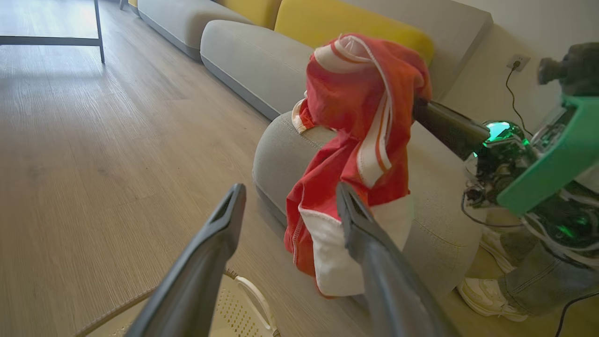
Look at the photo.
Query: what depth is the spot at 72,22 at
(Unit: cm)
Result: 159 centimetres.
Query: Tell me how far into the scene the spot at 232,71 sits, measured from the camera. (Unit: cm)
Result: 134 centimetres.
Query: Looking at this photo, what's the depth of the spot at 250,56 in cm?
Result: 121 centimetres.
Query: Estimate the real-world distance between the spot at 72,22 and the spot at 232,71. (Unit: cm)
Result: 138 centimetres.
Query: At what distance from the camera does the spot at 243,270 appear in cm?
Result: 60 centimetres.
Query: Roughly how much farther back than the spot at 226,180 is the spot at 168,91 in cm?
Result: 38 centimetres.
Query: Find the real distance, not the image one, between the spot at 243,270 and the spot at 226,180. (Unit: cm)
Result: 34 centimetres.
